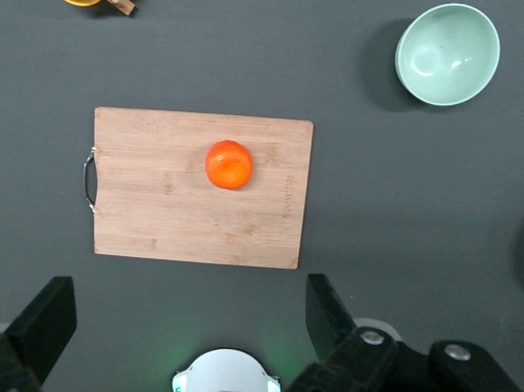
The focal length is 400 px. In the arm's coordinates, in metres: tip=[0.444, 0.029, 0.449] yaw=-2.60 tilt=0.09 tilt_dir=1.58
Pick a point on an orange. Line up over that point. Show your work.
Orange: at (228, 162)
Spot straight below the gripper: (221, 150)
Offset right in the picture ≈ 0.008 m
Offset up in the picture ≈ -0.015 m
Picture right, in the arm's axes = (cos(yaw), sin(yaw)) = (cos(-2.60), sin(-2.60)) = (-0.857, -0.516)
Picture up, in the arm's axes = (-sin(yaw), cos(yaw)) = (0.516, -0.857)
Move = offset right · picture right + offset up · picture up = 0.008 · (-0.857, -0.516) + (-0.015) · (0.516, -0.857) = (-0.015, 0.009) m
New position = tip + move = (0.444, 0.029) + (-0.015, 0.009) = (0.429, 0.038) m
Distance to move = √((-0.015)² + 0.009²) = 0.017 m
Lined up to begin with (within 0.02 m)? 0.017 < 0.02, so yes
